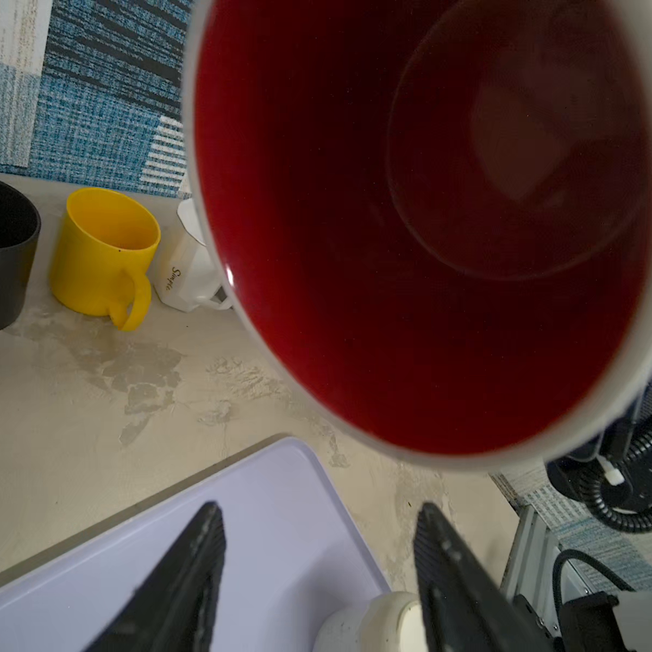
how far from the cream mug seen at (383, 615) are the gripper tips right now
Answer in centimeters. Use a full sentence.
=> The gap from the gripper tips to the cream mug seen at (383, 615) is around 24.9 centimetres.
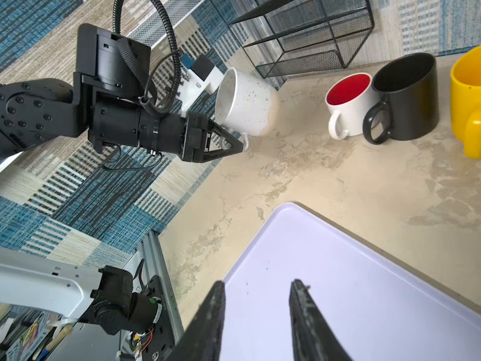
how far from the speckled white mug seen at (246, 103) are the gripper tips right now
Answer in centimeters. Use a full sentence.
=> The gap from the gripper tips to the speckled white mug seen at (246, 103) is around 26.6 centimetres.
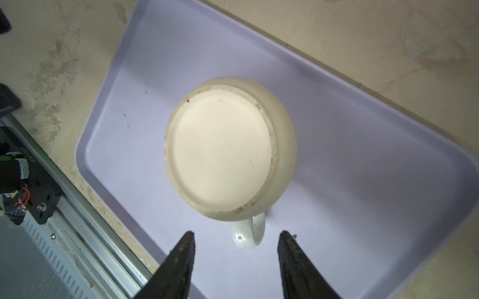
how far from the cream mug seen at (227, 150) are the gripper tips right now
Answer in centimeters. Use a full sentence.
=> The gap from the gripper tips to the cream mug seen at (227, 150) is around 4.9 centimetres.
